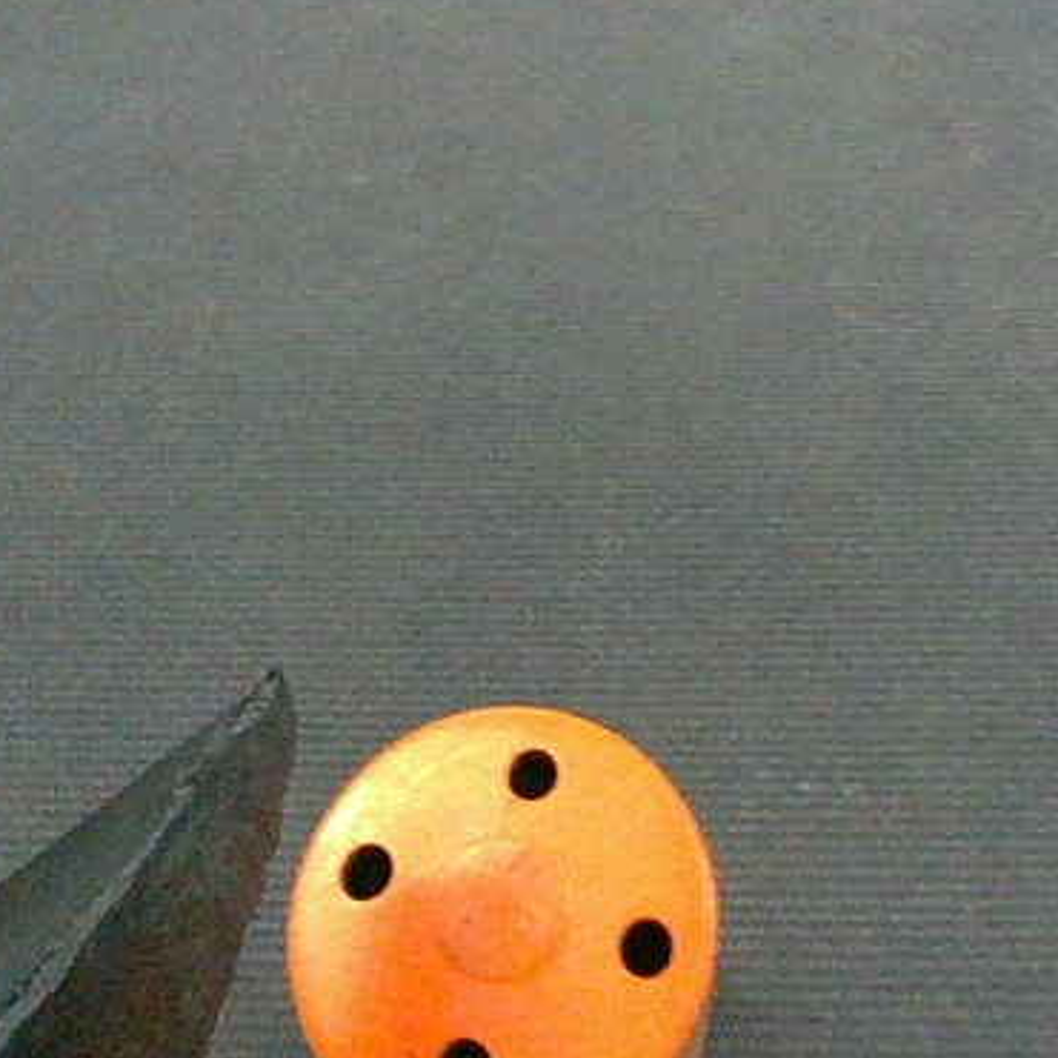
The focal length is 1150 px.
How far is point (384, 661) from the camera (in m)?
0.223
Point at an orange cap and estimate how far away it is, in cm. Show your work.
Location: (504, 899)
Opposite edges: (290, 917), (716, 917)
Apparent size = 716 − 290 = 426 px
Actual size ≈ 4.2 cm
Depth = focal length × actual size ÷ apparent size = 1150 × 4.2 ÷ 426 = 11.3 cm
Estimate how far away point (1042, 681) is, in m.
0.216
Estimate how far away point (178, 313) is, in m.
0.283
